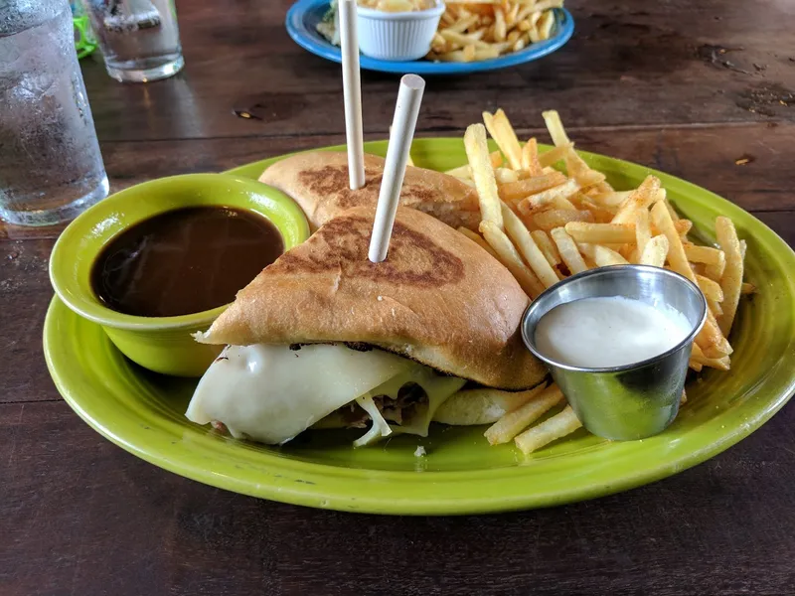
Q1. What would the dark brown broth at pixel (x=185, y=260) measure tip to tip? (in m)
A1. It comes to about 0.072m.

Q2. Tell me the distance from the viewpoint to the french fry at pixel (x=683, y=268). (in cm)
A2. It's roughly 34.2cm from the lens.

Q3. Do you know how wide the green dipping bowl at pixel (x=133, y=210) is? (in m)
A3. I'd say 0.082m.

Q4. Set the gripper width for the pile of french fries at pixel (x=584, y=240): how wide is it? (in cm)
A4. Around 11.2cm, I'd say.

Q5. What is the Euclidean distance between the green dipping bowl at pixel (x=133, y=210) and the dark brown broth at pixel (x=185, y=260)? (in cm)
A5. The distance is about 3.7cm.

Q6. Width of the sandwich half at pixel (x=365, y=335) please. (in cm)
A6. About 7.2cm across.

